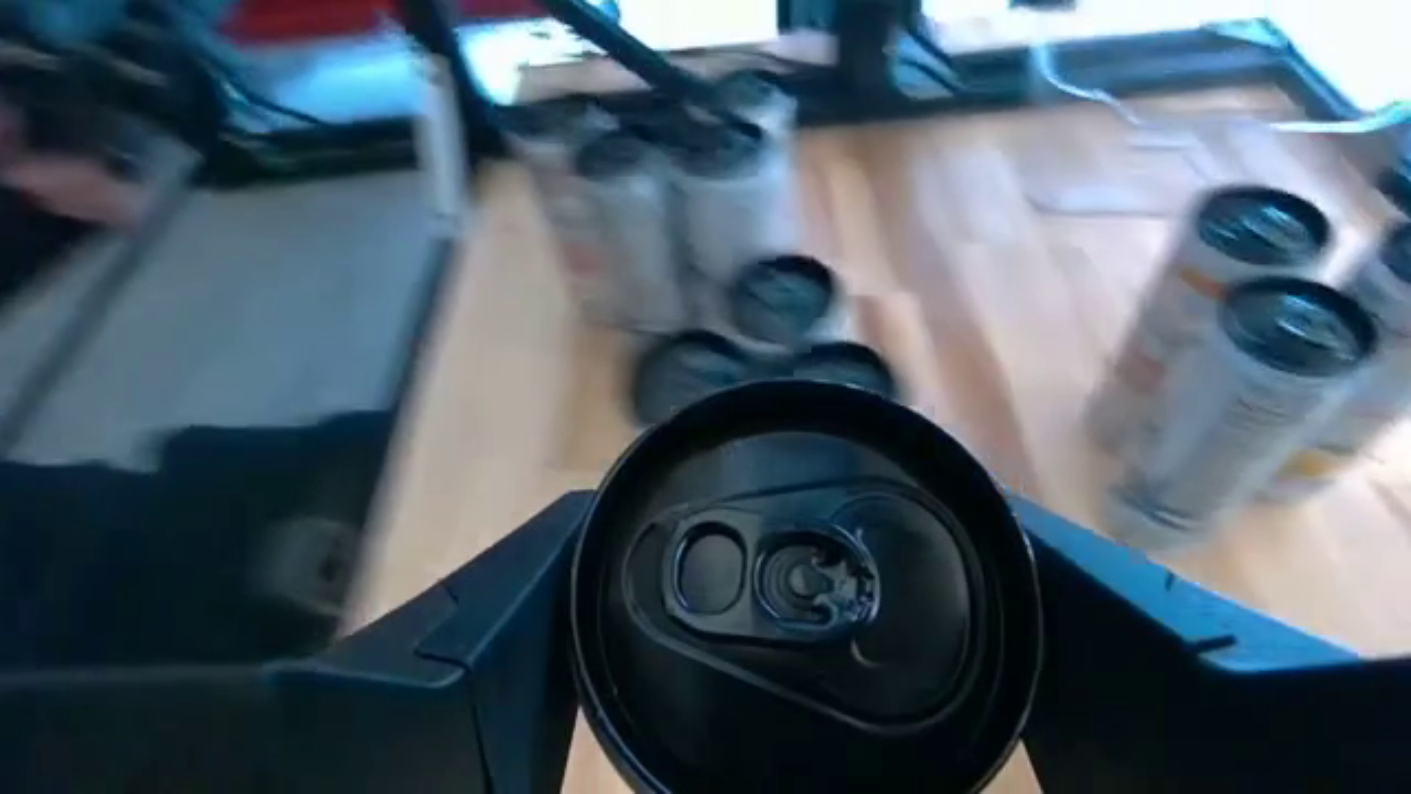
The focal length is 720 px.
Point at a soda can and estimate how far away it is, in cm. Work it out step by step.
Location: (785, 301)
Edge pixels: (723, 318), (843, 290)
Size in pixels = √((843 - 723)² + (318 - 290)²) = 123 px
Real size ≈ 5.6 cm
Distance = focal length × real size / size in pixels = 720 × 5.6 / 123 = 32.8 cm
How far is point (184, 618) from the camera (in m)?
0.498
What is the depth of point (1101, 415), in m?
0.427
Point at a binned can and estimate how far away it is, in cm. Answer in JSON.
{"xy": [1257, 232], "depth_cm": 31.4}
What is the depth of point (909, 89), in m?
0.647
